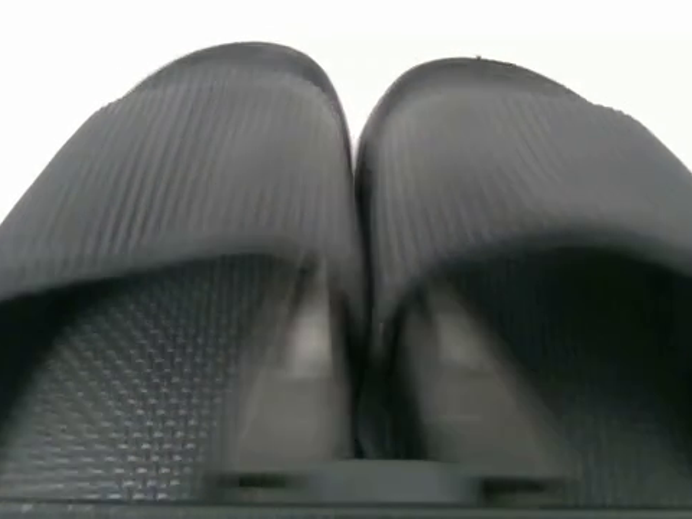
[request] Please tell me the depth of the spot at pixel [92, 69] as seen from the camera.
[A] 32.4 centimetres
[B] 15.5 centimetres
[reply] [A]
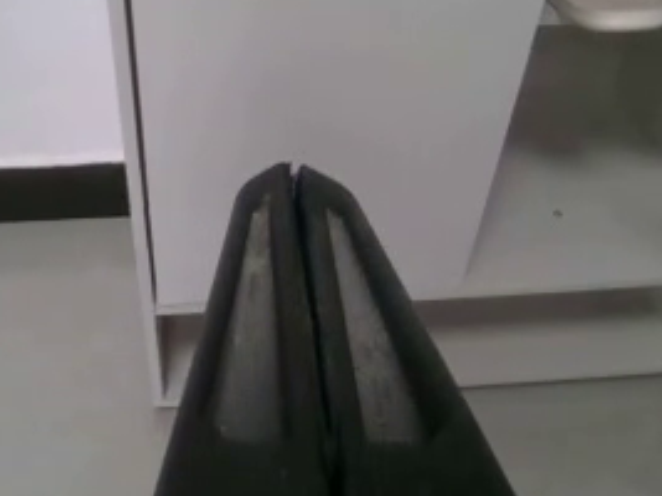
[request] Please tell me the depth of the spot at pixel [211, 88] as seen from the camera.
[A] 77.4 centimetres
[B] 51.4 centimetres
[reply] [B]
